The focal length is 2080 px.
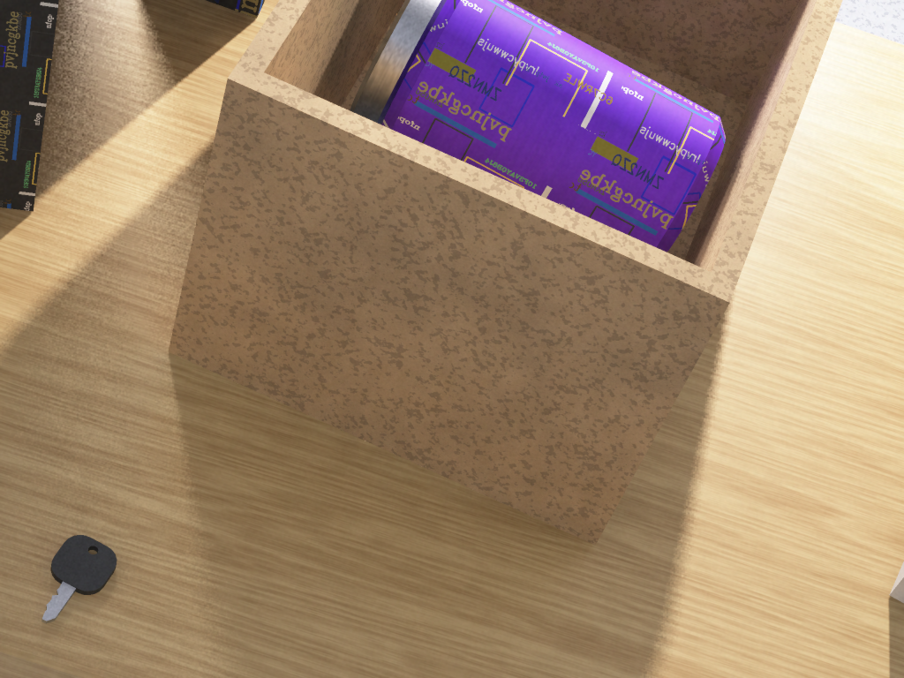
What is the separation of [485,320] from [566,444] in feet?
0.231

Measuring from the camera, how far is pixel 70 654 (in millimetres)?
795

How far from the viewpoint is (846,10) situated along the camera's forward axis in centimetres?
231.6

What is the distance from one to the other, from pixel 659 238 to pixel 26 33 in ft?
0.887

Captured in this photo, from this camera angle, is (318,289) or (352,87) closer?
(318,289)

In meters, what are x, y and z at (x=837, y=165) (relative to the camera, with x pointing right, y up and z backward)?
(0.196, 0.088, -1.058)

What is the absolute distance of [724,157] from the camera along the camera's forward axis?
3.406 feet

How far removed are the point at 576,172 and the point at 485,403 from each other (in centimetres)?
10.4

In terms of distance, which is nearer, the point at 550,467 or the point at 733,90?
the point at 550,467

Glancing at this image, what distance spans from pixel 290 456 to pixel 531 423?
106 mm

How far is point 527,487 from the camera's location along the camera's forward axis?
0.871 m

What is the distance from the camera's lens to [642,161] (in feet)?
2.817

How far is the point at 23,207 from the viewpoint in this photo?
0.916 meters

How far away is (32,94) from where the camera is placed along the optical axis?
33.84 inches

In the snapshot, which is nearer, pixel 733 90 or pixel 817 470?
pixel 817 470

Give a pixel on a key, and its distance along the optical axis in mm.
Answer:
(79,571), 814 mm

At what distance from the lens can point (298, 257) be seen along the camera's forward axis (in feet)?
2.681

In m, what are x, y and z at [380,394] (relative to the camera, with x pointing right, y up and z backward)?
(-0.029, -0.023, -0.861)
